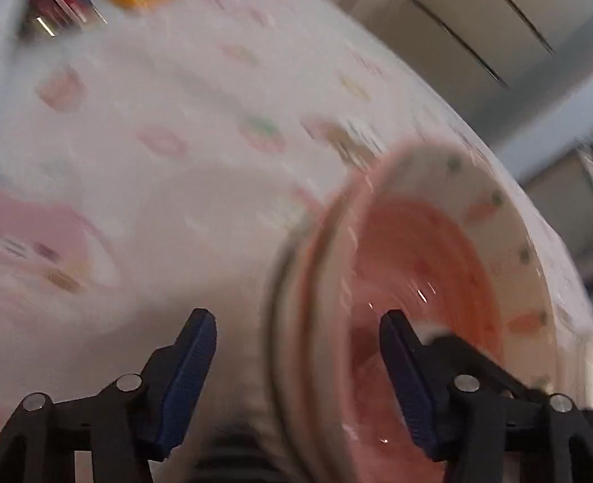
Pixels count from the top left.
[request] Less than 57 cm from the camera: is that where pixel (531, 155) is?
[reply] No
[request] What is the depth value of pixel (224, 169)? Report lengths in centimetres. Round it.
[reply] 17 cm
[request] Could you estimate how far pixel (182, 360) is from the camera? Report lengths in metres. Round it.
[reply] 0.08 m
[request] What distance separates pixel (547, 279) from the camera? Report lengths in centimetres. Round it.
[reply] 39 cm
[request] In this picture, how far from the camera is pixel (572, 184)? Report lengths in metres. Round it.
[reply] 1.27 m
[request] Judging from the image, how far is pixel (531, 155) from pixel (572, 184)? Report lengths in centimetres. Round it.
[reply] 31 cm
